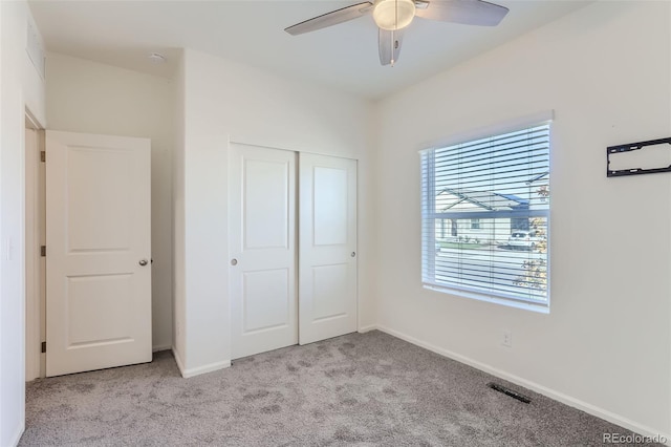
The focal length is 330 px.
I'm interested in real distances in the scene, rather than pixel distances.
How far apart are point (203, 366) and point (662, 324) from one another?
3121mm

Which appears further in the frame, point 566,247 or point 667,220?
point 566,247

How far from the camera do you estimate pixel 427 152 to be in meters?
3.26

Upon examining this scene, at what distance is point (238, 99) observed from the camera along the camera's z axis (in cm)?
294

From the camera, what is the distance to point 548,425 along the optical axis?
6.57 feet

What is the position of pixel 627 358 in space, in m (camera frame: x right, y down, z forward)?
(1.76, 0.81, 1.98)

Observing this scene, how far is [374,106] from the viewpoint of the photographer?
12.6 feet

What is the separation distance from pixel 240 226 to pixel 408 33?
209 cm

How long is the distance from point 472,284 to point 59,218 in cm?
351

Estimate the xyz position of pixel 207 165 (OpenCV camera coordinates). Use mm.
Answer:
(-1085, -492, 2781)

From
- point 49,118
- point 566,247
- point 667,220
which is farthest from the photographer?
point 49,118

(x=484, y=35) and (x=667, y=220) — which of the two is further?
(x=484, y=35)

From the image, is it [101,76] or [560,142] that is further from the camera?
[101,76]

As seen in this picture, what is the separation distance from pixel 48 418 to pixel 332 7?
126 inches

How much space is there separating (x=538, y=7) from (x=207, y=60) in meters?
2.48

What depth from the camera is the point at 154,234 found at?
10.6ft

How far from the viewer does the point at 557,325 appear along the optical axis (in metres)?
2.30

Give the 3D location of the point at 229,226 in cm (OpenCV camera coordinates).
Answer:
(-95, 2, 293)

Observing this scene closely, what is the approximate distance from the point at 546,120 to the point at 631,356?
5.22ft

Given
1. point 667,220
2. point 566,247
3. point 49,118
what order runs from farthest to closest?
point 49,118 → point 566,247 → point 667,220

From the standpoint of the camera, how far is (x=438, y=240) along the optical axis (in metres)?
3.19

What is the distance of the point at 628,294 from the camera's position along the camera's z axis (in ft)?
6.51

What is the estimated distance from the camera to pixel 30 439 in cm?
189
